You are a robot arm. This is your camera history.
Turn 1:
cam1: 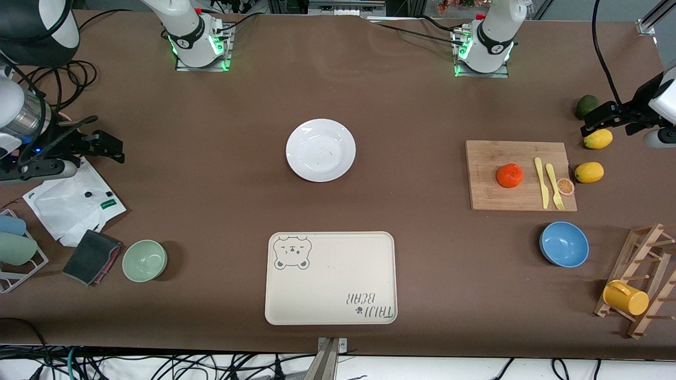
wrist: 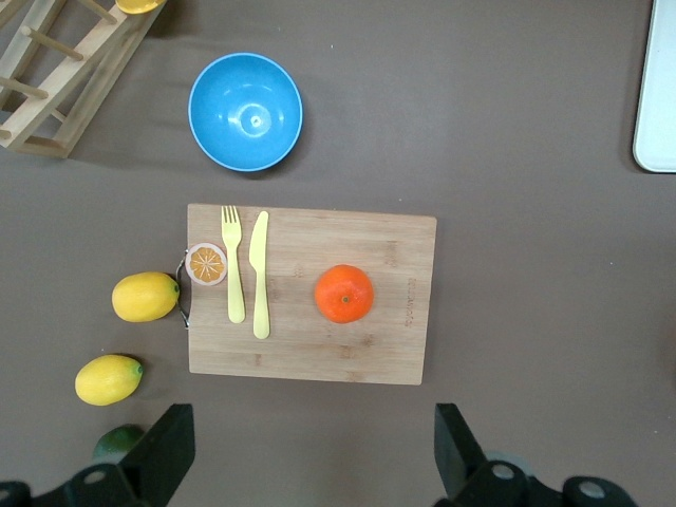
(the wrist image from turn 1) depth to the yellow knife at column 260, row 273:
54.9 centimeters
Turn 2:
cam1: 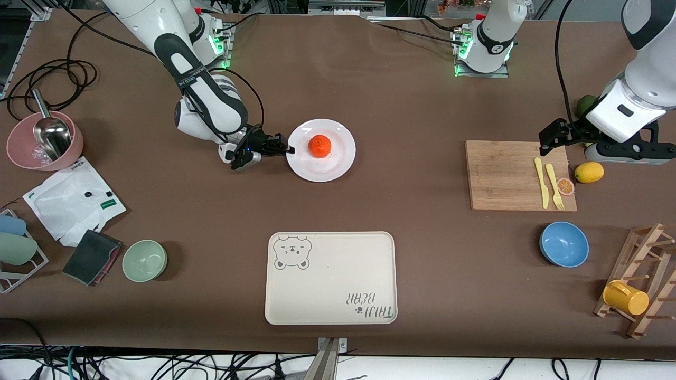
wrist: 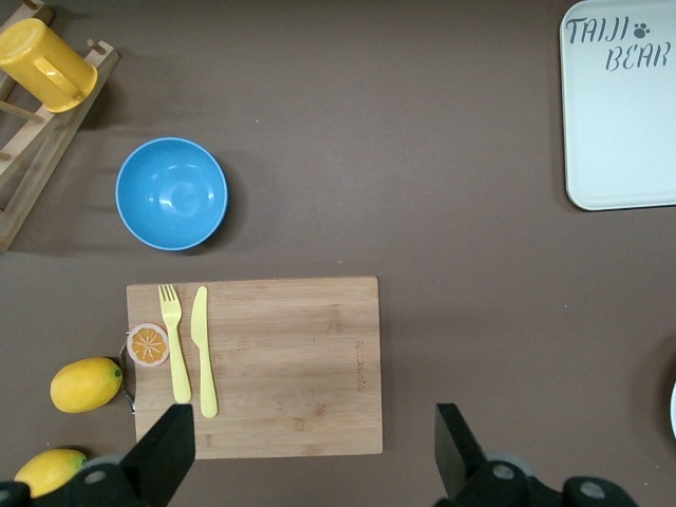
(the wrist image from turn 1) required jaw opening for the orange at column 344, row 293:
7.3 centimeters
